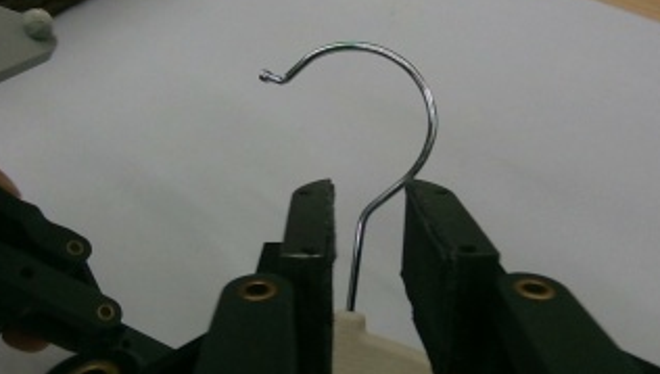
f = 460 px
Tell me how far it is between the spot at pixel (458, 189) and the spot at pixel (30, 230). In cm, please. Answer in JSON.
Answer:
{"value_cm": 18.1}
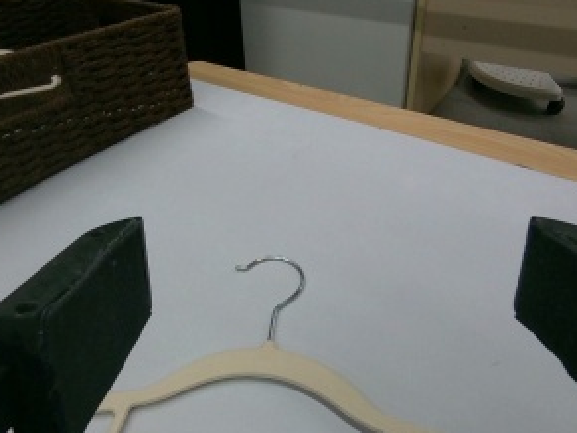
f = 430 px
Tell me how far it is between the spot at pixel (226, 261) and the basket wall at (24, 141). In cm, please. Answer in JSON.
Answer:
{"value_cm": 23.2}
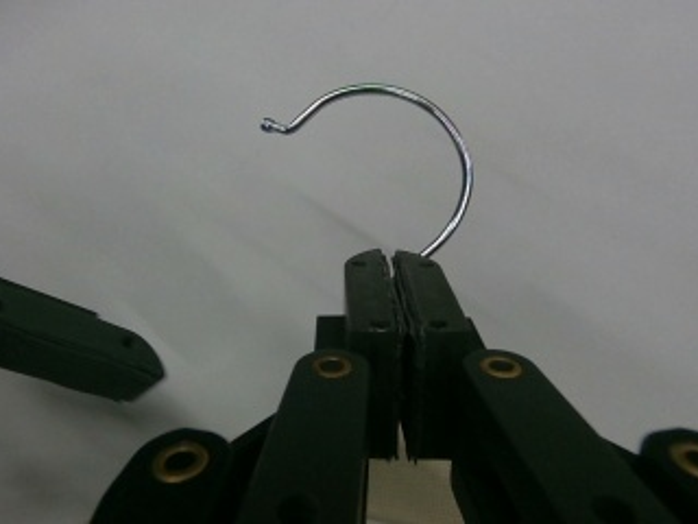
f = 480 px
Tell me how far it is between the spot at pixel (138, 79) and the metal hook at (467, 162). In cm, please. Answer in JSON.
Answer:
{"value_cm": 14.5}
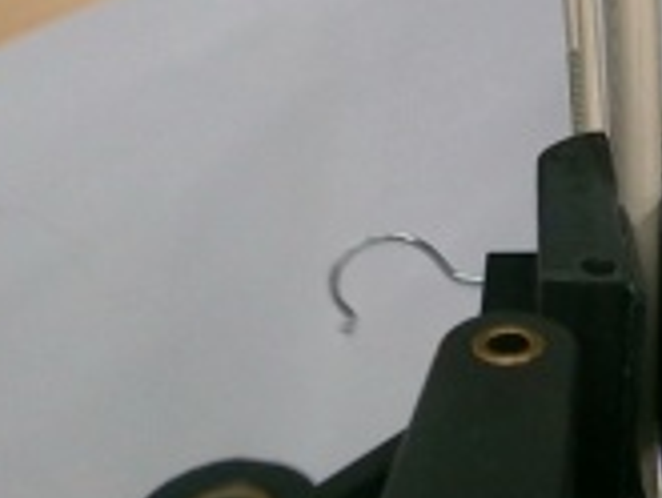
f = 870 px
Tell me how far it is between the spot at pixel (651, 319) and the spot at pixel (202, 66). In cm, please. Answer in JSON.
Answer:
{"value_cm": 39.5}
